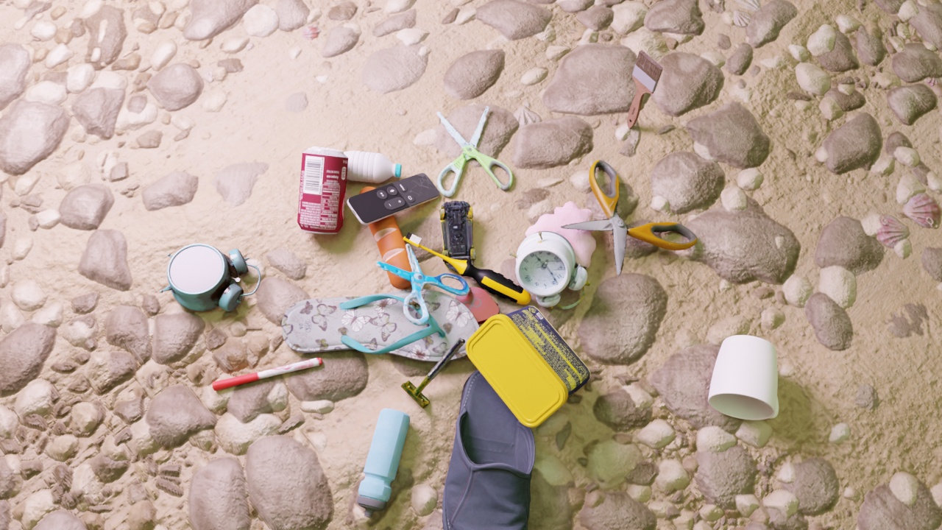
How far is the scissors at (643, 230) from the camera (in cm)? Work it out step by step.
Edge pixels: (591, 164), (692, 246)
Real span across the view ≈ 18.8 cm
Apparent span = √((692 - 591)² + (246 - 164)²) = 130 px
Focal length ≈ 680 px
Distance = focal length × real span / apparent span = 680 × 18.8 / 130 = 98.3 cm
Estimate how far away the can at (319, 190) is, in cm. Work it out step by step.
Edge pixels: (326, 147), (318, 233)
Real span across the view ≈ 12.0 cm
Apparent span = √((326 - 318)² + (233 - 147)²) = 86 px
Distance = focal length × real span / apparent span = 680 × 12.0 / 86 = 94.9 cm
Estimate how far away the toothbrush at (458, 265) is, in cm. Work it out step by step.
Edge pixels: (403, 237), (530, 301)
Real span across the view ≈ 19.8 cm
Apparent span = √((530 - 403)² + (301 - 237)²) = 142 px
Distance = focal length × real span / apparent span = 680 × 19.8 / 142 = 94.8 cm
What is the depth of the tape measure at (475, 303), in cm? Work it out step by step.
Edge pixels: (470, 287), (494, 315)
Real span across the view ≈ 5.1 cm
Apparent span = √((494 - 470)² + (315 - 287)²) = 37 px
Distance = focal length × real span / apparent span = 680 × 5.1 / 37 = 93.7 cm
